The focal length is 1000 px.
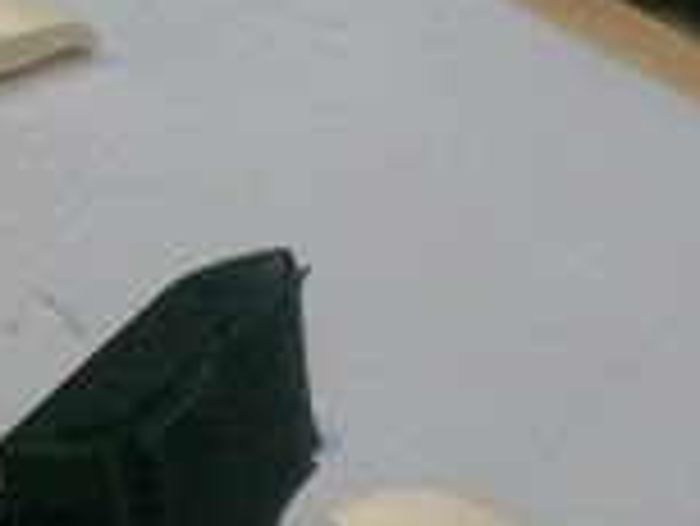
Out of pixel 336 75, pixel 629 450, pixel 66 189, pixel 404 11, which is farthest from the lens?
pixel 404 11

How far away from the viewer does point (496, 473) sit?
280mm

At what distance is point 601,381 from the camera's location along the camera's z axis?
311 millimetres

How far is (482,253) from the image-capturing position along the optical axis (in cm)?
35.3

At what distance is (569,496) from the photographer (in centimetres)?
27.6

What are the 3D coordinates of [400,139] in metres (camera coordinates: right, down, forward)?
(0.021, -0.049, 0.401)

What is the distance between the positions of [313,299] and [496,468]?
0.08 metres

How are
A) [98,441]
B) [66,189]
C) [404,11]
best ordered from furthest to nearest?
1. [404,11]
2. [66,189]
3. [98,441]

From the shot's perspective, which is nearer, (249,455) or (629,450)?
(249,455)

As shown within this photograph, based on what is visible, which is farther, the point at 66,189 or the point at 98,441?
the point at 66,189

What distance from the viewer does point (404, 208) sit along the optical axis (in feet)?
1.21

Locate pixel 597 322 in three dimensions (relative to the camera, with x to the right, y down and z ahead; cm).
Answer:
(8.4, 2.0, 33.2)

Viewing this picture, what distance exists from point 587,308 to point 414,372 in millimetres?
71

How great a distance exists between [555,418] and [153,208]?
15.2 cm

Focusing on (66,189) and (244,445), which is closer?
(244,445)

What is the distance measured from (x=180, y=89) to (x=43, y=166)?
68 millimetres

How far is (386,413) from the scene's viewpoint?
0.967 ft

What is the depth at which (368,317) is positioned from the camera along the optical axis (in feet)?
1.06

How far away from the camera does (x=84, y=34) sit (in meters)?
0.41

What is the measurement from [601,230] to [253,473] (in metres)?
0.30

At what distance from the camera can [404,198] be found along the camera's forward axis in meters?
0.37

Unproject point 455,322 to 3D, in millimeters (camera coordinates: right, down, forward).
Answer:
(35, 19, 326)
